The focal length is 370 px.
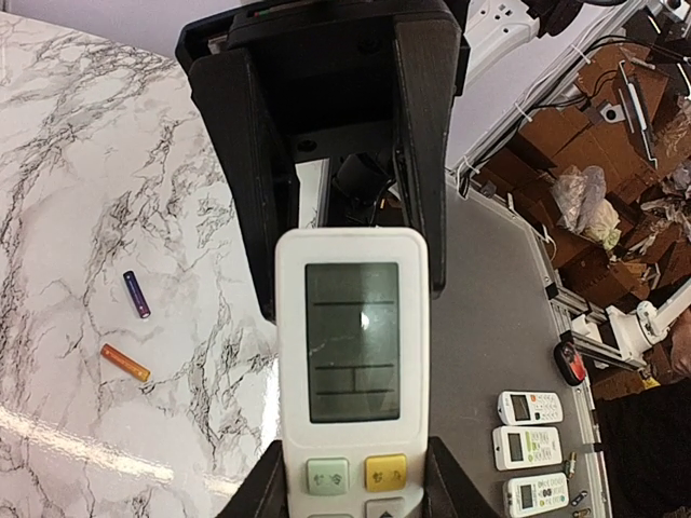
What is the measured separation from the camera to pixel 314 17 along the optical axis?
0.093m

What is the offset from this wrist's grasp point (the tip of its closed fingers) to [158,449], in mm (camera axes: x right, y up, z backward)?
(-145, -82, -128)

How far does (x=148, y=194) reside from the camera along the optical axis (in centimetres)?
33.5

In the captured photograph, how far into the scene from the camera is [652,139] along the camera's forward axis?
443 millimetres

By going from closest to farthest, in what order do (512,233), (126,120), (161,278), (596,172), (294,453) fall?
1. (294,453)
2. (161,278)
3. (126,120)
4. (512,233)
5. (596,172)

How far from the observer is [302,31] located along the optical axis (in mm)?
93

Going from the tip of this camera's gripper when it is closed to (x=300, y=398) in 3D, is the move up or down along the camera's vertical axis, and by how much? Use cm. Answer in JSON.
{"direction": "up", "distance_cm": 2.3}

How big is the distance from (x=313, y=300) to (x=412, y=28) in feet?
0.263

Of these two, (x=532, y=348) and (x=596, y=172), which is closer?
(x=532, y=348)

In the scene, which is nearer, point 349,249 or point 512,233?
point 349,249

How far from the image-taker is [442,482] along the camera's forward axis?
0.225ft

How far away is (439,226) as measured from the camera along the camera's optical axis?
0.088 metres

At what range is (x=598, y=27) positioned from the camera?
0.434m

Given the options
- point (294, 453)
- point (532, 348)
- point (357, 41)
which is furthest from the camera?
point (532, 348)

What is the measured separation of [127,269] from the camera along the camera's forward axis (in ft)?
0.932

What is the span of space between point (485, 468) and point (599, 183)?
1.864m

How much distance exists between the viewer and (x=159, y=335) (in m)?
0.270

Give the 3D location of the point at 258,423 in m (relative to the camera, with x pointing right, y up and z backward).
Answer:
(-0.077, -0.129, -0.274)

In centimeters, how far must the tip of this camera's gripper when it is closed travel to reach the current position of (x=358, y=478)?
1.5

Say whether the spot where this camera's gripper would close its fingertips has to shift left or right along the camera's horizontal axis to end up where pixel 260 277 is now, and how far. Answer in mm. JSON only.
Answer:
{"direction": "left", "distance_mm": 24}

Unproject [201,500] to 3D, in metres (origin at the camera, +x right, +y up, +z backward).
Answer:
(-0.112, -0.173, -0.216)

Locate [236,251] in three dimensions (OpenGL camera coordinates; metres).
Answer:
(-0.117, 0.015, -0.356)

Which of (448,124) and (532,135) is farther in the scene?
(532,135)

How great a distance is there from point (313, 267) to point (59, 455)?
25.8 cm

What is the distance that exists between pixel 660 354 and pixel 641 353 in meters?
1.868

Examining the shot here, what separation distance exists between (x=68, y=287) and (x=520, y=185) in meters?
2.257

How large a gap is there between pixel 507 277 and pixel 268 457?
60.6 centimetres
